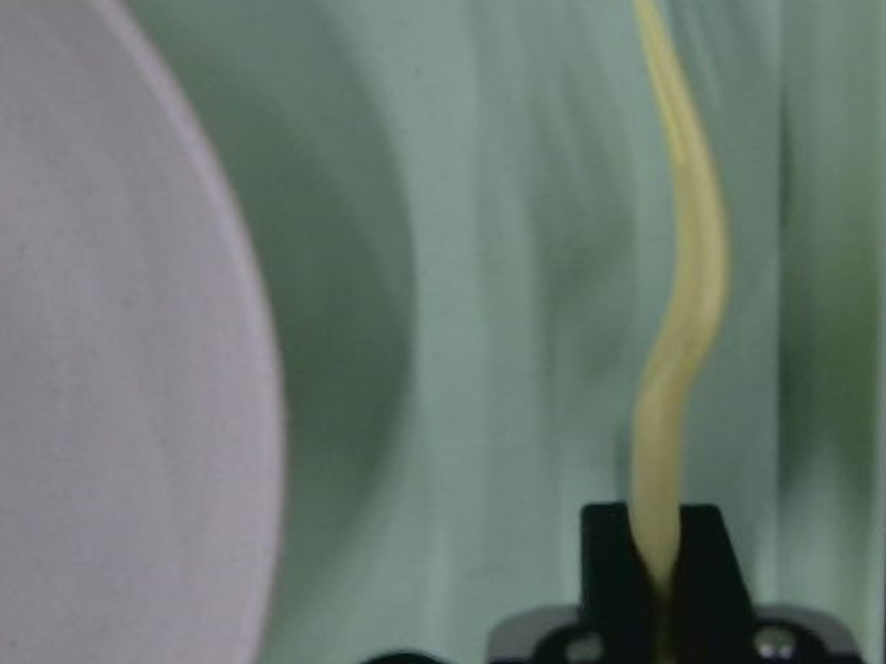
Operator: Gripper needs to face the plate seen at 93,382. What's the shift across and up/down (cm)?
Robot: 9.0 cm to the left / 3.1 cm up
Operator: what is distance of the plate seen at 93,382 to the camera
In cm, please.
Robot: 15.7 cm
